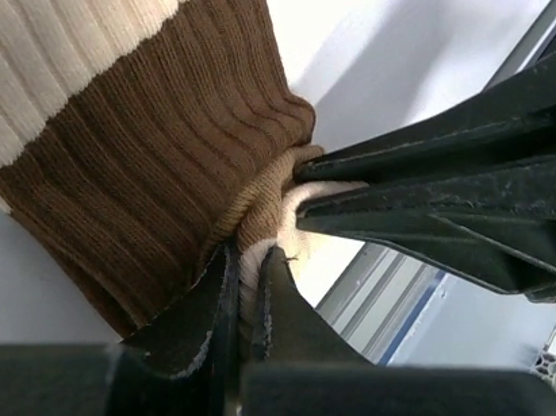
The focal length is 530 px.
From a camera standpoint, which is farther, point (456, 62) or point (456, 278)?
point (456, 278)

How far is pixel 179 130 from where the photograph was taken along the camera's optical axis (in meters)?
0.125

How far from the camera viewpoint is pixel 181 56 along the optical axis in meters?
0.120

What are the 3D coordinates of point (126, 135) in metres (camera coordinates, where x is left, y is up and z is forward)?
(0.033, 0.016, 0.115)

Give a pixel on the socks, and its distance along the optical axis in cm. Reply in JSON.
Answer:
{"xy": [49, 29], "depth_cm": 9.3}

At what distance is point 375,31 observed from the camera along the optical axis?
188 millimetres

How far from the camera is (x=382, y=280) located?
0.824ft

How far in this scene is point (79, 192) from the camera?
0.112 m

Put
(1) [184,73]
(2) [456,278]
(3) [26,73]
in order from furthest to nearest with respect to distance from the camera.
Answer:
1. (2) [456,278]
2. (1) [184,73]
3. (3) [26,73]

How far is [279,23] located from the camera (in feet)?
0.492

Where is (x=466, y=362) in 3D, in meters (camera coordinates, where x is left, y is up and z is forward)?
(-0.147, -0.121, 0.416)

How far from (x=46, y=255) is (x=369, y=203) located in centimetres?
8.0

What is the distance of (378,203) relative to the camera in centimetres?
13.9

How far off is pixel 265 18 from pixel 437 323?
0.241 m

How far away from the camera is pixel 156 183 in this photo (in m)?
0.123

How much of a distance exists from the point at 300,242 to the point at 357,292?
0.306ft

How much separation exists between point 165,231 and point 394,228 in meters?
0.062

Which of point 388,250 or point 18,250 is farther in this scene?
point 388,250
